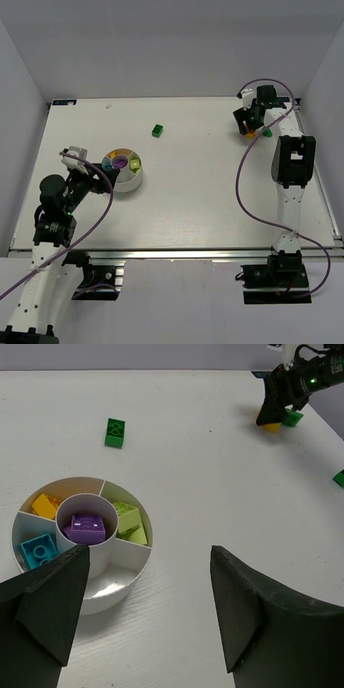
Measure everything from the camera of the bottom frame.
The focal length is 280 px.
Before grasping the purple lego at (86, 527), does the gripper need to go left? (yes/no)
Yes.

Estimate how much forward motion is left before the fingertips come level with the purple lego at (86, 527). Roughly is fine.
9cm more.

